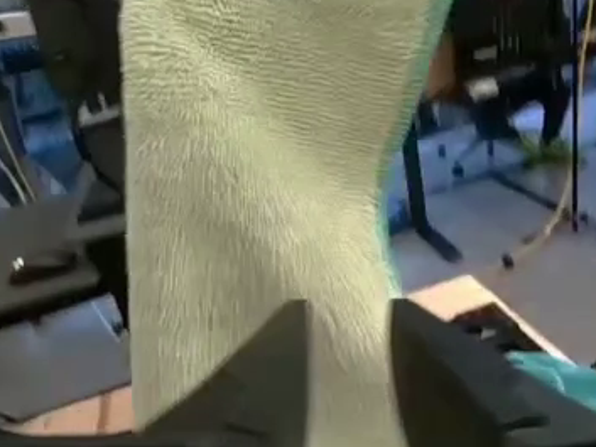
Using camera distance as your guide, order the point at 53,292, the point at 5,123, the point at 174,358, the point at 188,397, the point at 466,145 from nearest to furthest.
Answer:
the point at 188,397
the point at 174,358
the point at 53,292
the point at 5,123
the point at 466,145

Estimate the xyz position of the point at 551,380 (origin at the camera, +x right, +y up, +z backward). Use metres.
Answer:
(0.274, -0.170, -0.585)

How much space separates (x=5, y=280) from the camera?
1.07 meters

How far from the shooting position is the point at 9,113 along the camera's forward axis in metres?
2.77

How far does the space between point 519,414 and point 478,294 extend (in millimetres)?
780

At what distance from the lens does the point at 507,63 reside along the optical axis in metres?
2.28

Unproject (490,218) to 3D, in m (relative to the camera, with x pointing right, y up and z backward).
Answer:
(1.014, 0.026, -2.868)

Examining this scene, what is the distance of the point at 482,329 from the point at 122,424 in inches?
19.25

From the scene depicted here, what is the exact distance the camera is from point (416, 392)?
0.285 ft

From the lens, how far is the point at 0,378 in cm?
242.5

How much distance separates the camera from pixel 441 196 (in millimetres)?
3244

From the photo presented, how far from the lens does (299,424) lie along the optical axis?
0.08 metres

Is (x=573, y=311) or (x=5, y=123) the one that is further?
(x=5, y=123)

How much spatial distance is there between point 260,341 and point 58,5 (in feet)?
0.58

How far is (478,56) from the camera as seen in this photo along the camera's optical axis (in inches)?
87.06

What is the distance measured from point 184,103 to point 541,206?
302.7 cm

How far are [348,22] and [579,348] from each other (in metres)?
2.05

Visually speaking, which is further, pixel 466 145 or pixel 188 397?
pixel 466 145

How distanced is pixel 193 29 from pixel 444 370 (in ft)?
0.33

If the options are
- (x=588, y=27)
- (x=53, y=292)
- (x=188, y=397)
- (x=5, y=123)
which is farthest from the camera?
(x=5, y=123)

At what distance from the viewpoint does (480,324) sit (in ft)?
2.37

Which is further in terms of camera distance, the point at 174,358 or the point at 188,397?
the point at 174,358

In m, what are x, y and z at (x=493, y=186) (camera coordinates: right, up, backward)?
(1.153, 0.218, -3.205)
